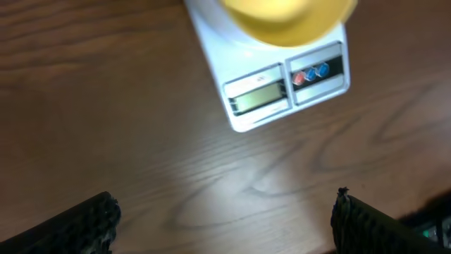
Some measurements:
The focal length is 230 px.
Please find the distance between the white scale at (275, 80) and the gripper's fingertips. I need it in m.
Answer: About 0.188 metres
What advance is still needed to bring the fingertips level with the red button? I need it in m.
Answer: About 0.186 metres
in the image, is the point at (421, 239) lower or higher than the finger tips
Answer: Lower
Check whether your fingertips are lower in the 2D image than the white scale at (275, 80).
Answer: Yes
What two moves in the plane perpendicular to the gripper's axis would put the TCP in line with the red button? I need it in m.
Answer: Right 0.082 metres, then up 0.010 metres
